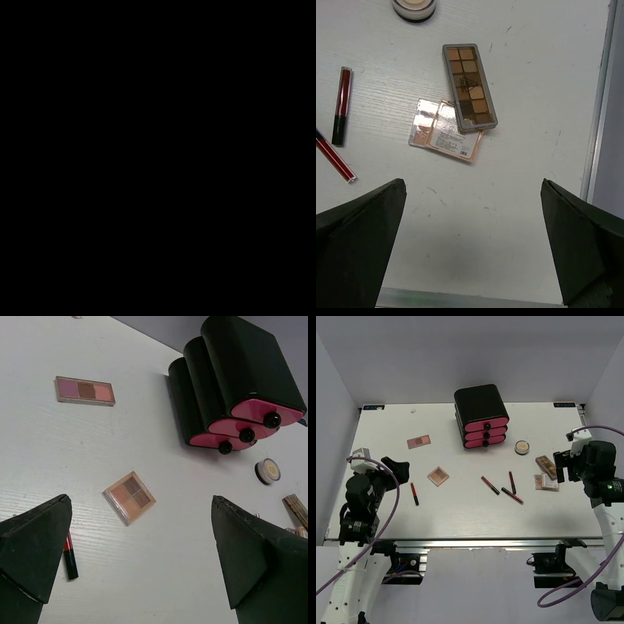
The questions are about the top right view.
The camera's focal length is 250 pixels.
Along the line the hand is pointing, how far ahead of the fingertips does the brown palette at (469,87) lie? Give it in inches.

8.4 inches.

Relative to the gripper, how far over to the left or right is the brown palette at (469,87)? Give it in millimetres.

15 millimetres to the left.

